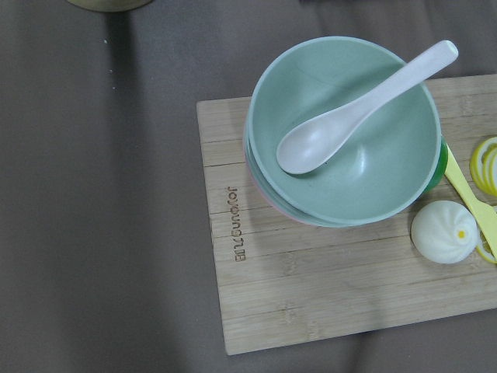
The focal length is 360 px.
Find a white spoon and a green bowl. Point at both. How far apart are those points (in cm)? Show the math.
White spoon: pixel (316, 139), depth ≈ 28.3 cm
Green bowl: pixel (384, 167), depth ≈ 28.6 cm
Offset in the image plane ≈ 5.8 cm
Depth offset = 28.6 − 28.3 = 0.3 cm
Total distance = √(offset in the image plane² + depth offset²) = √(5.8² + 0.3²) = 5.8 cm
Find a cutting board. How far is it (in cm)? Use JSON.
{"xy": [297, 283], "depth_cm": 34.1}
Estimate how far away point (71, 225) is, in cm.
33.3
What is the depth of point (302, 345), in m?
0.344
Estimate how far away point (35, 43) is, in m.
0.344
